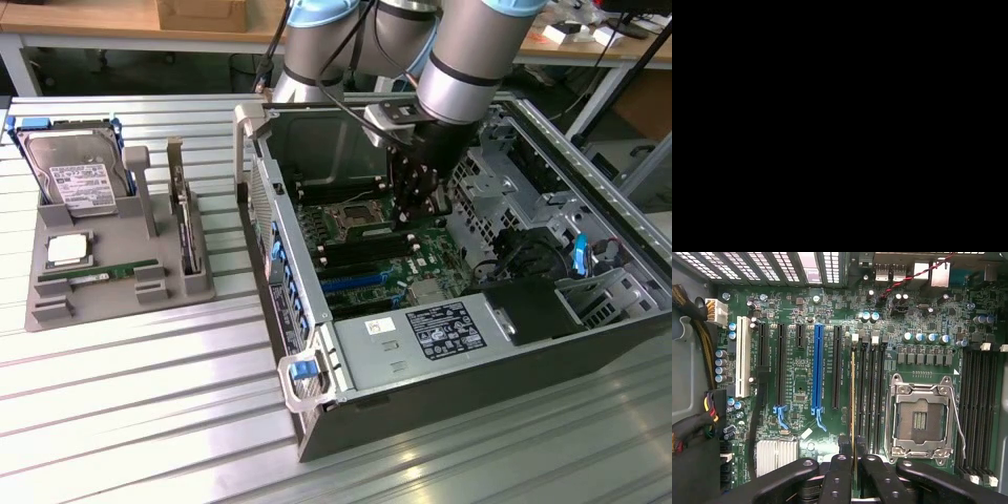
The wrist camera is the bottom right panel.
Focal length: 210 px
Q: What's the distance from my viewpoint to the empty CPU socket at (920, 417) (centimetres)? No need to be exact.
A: roughly 23 cm
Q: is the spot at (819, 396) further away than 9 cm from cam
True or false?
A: true
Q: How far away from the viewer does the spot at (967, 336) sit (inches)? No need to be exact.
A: roughly 9 in
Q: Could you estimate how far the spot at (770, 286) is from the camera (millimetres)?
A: roughly 226 mm
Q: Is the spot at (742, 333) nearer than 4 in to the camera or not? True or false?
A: false
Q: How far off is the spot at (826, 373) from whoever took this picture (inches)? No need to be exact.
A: roughly 9 in
